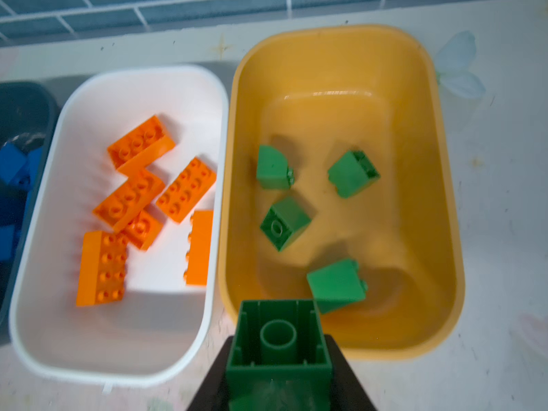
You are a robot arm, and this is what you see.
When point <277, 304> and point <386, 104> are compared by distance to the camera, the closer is point <277, 304>.
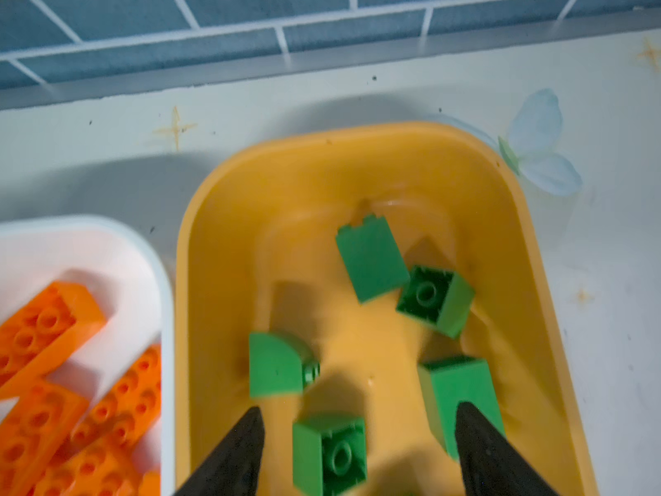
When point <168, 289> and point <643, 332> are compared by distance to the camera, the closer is point <168, 289>.
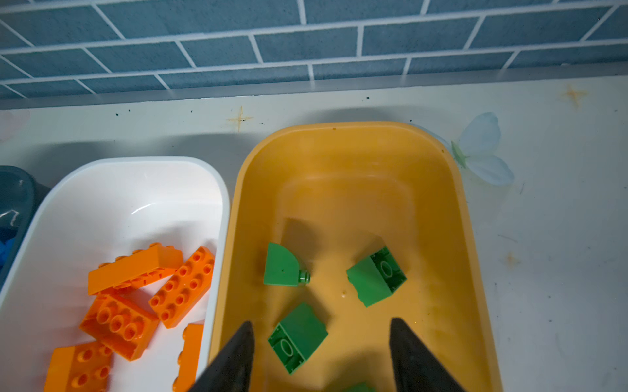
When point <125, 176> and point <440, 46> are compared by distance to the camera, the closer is point <125, 176>.
